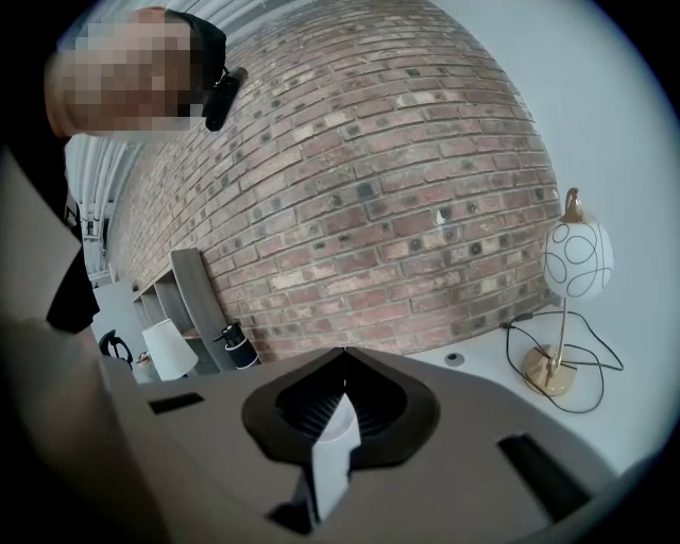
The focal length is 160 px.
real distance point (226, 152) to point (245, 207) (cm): 24.1
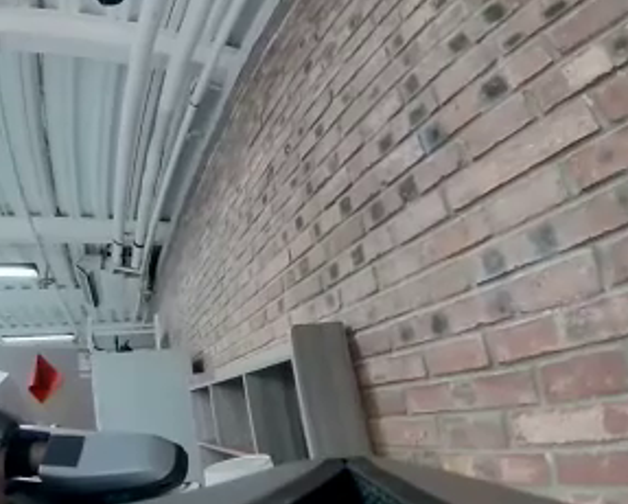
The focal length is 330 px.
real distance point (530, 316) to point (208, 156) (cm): 167.8
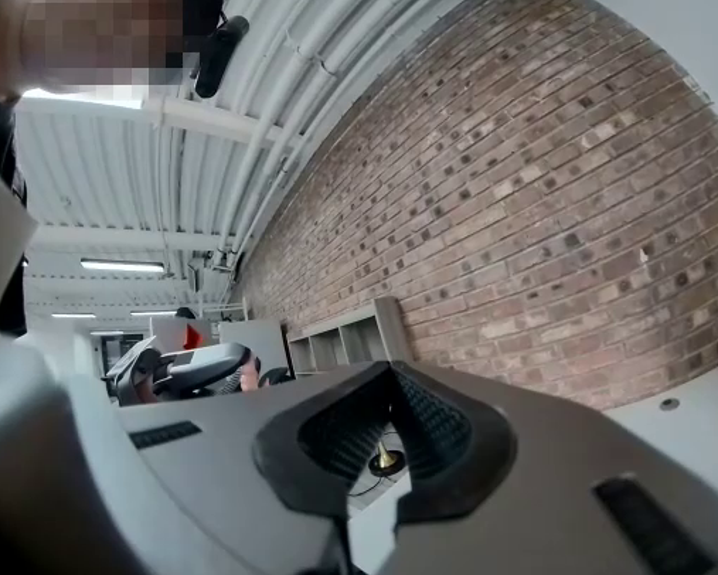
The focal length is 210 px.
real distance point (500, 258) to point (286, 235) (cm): 163.8
